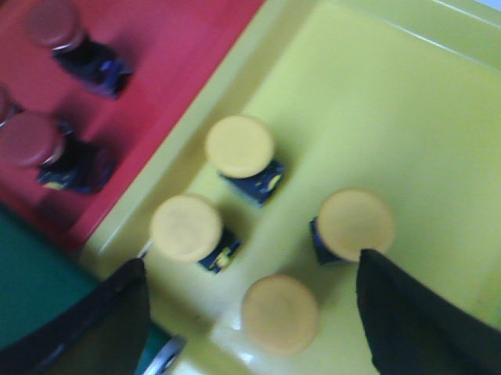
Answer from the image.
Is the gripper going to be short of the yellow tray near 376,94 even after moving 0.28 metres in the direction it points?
no

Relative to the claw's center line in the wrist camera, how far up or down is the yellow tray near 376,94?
up 0.028 metres

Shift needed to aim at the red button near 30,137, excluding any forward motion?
left 0.132 metres, up 0.014 metres

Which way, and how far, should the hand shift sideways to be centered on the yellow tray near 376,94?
right 0.093 metres

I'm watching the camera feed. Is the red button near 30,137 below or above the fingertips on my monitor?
above

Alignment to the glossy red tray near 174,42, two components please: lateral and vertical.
left 0.067 metres, up 0.064 metres

